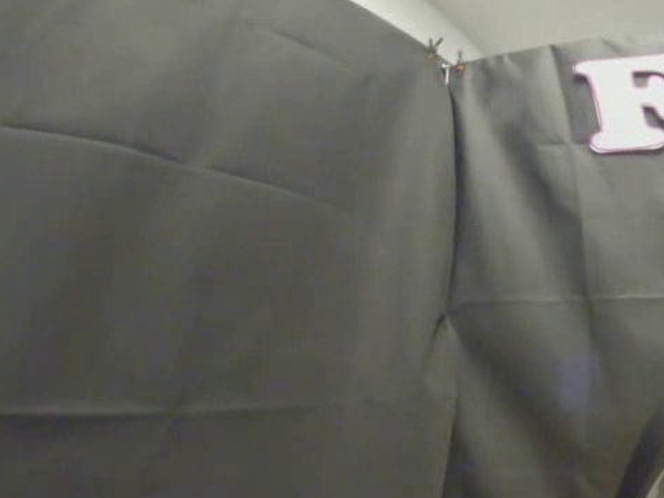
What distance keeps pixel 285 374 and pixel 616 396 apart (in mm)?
634

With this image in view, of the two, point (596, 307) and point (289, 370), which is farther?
point (596, 307)

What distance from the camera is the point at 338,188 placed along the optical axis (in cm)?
86.5

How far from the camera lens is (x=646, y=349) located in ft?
2.198

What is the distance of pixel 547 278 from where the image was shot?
860 millimetres

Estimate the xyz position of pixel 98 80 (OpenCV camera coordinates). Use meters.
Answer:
(-0.368, -0.309, 0.575)

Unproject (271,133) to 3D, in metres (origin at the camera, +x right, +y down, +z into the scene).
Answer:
(-0.115, -0.243, 0.788)

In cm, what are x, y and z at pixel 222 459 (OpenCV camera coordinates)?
(-17.5, 34.1, 56.9)

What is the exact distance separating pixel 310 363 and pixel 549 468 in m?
0.560

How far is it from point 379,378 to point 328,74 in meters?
0.748

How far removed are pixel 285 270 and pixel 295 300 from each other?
6.0 cm

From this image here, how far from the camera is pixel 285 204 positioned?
30.45 inches

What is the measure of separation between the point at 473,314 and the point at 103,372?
762 mm

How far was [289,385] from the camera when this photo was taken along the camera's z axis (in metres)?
0.681

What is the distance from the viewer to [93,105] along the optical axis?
56.5 cm

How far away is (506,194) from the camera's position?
0.996 metres

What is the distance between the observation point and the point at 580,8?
2.125m

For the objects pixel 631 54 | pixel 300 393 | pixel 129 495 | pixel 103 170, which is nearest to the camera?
pixel 129 495

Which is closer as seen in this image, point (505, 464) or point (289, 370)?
point (289, 370)

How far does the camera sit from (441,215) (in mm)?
1036

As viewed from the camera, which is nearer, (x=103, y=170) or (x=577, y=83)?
(x=103, y=170)

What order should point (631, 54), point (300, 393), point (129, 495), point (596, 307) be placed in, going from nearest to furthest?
point (129, 495), point (300, 393), point (596, 307), point (631, 54)

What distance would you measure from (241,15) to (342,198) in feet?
1.669
